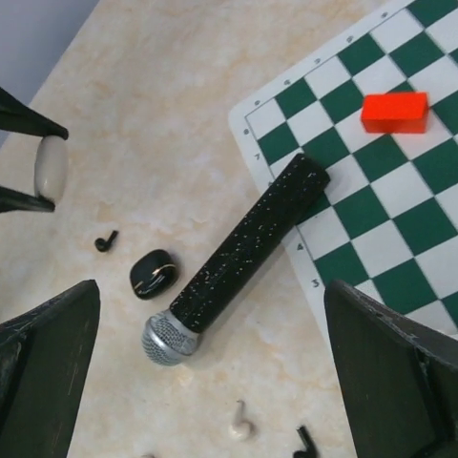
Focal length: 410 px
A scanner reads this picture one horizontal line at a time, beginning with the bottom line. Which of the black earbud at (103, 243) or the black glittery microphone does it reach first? The black glittery microphone
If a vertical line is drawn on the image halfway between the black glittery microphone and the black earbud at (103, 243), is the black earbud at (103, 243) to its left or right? Left
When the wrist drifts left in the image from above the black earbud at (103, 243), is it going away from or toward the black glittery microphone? Away from
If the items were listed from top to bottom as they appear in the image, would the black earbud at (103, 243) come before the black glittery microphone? Yes
